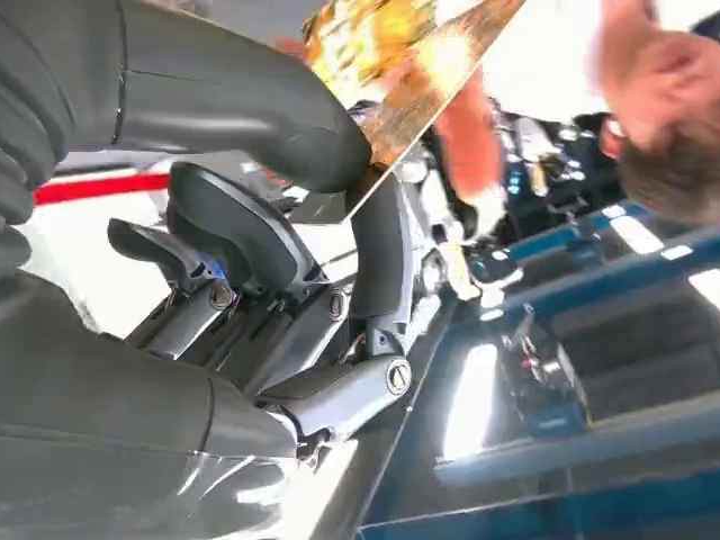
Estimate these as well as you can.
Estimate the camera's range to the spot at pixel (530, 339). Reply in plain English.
From the viewpoint of this photo, the spot at pixel (530, 339) is 7.1 ft away.
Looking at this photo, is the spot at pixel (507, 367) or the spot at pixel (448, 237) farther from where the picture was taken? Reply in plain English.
Measured from the camera, the farther of the spot at pixel (507, 367) and the spot at pixel (448, 237) is the spot at pixel (507, 367).
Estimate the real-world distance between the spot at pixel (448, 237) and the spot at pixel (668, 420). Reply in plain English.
Measured point to point, the spot at pixel (448, 237) and the spot at pixel (668, 420) are 4.1 ft apart.
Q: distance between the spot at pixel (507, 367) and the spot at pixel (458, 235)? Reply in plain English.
Going straight from the spot at pixel (507, 367) to the spot at pixel (458, 235) covers 2.3 ft.
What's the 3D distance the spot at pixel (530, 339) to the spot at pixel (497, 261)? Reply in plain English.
The estimated distance from the spot at pixel (497, 261) to the spot at pixel (530, 339) is 1.3 ft.
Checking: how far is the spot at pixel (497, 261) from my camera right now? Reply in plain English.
The depth at the spot at pixel (497, 261) is 6.7 ft.
